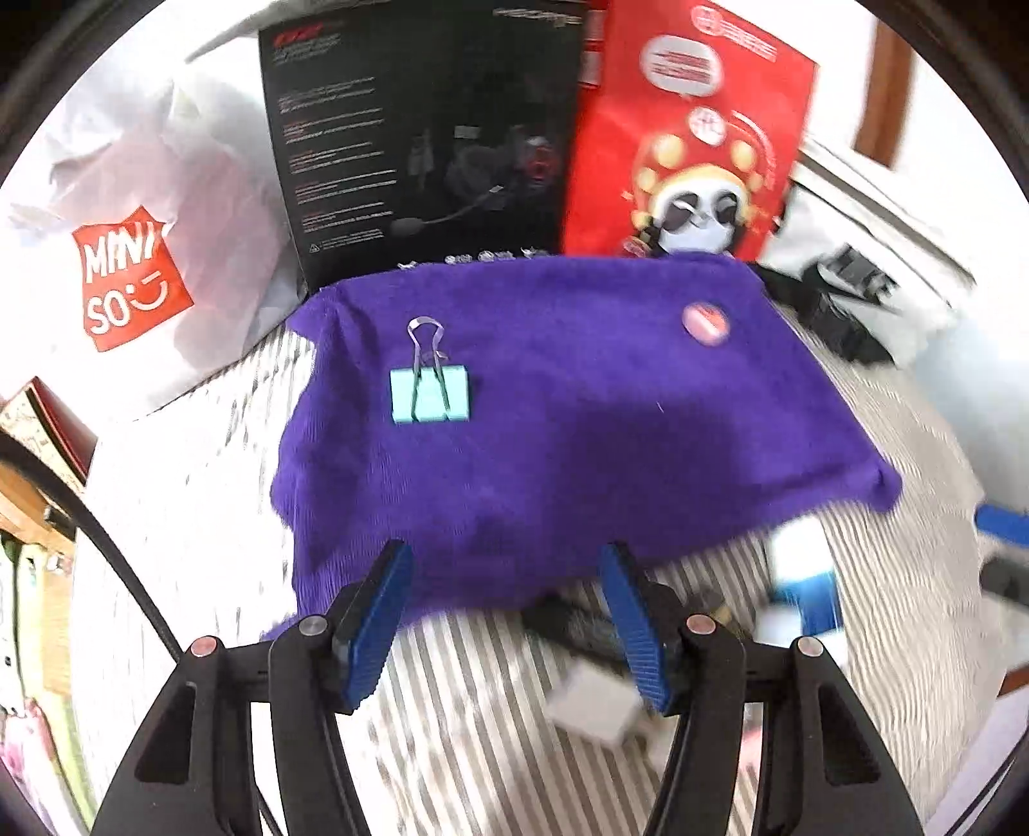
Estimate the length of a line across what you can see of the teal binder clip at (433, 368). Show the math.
Real span ~ 4.0 cm
Opposite edges: (391, 370), (464, 367)
Span in pixels = sqrt((464 - 391)**2 + (370 - 367)**2) = 73 px
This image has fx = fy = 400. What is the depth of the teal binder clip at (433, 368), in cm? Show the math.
Distance = focal length * real span / span in pixels = 400 * 4.0 / 73 = 21.9 cm
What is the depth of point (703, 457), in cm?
20.8
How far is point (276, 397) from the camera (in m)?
0.230
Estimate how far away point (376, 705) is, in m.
0.137
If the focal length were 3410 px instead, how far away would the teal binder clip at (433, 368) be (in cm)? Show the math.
Distance = focal length * real span / span in pixels = 3410 * 4.0 / 73 = 186.8 cm
